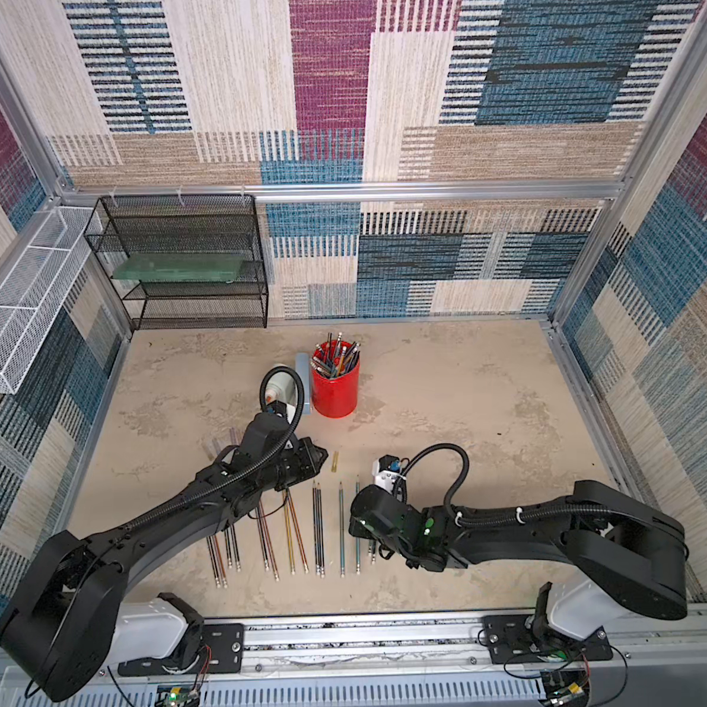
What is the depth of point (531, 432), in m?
1.01
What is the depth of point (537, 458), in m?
0.97
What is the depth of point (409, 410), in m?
1.05
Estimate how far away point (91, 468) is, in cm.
97.8
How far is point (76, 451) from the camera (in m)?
1.03
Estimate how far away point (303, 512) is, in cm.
89.2
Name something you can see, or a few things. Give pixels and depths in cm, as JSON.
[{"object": "dark blue pencil clear cap", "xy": [313, 485], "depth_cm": 93.4}, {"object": "red striped pencil", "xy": [221, 569], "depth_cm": 83.1}, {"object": "red pencil holder cup", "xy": [335, 363], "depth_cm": 96.0}]
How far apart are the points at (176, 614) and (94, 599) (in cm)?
25.9
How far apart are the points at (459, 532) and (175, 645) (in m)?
0.43
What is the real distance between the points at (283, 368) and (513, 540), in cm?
39.4
